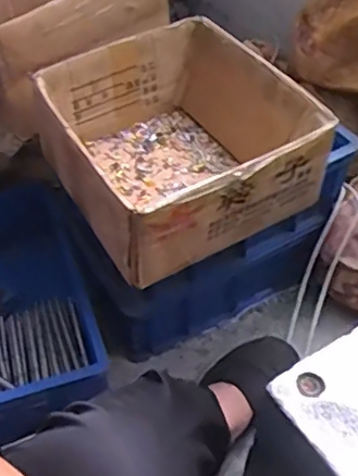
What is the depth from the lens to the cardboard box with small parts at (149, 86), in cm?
83.0
